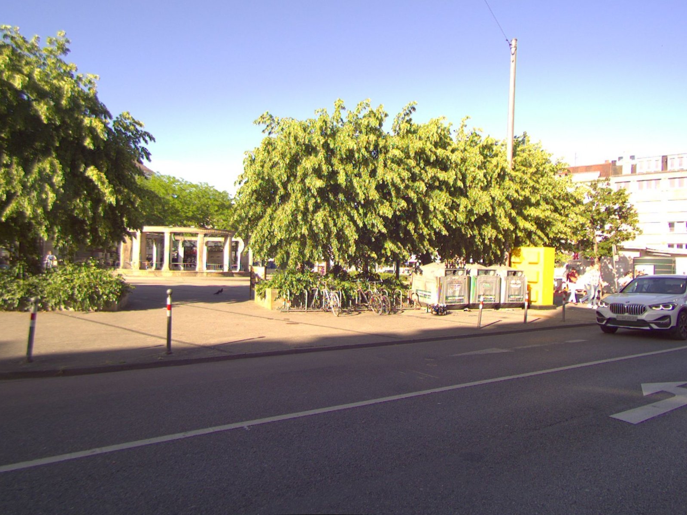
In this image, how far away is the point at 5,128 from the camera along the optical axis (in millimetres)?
10166

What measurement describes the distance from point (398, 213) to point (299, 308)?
5123 mm

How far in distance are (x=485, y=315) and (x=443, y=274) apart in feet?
6.48

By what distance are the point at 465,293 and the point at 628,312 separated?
5058 millimetres

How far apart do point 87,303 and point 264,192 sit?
629 cm

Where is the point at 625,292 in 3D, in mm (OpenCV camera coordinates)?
(7545, 912, 11648)

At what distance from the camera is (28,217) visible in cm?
1153

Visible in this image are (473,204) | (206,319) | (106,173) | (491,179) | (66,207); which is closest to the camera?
(206,319)

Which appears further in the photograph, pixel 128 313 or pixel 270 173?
pixel 270 173

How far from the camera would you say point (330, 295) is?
12.8 meters

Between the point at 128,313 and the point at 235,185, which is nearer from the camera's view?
the point at 128,313

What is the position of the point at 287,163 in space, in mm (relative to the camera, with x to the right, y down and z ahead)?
(-1852, -2940, 13740)

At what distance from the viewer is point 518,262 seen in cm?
1818

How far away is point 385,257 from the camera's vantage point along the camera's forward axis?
17771 mm

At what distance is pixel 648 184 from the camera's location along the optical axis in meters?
66.7

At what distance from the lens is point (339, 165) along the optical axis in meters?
13.4

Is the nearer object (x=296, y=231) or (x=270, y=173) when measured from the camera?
(x=296, y=231)

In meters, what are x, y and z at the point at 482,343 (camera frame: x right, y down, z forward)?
(2.93, 1.75, 9.03)

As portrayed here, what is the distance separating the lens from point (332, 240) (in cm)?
1338

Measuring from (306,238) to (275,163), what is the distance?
2.85 metres

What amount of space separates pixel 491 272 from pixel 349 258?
5.62 m

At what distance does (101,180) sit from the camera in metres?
11.0

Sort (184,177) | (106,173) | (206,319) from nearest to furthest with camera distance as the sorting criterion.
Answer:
(206,319) → (106,173) → (184,177)
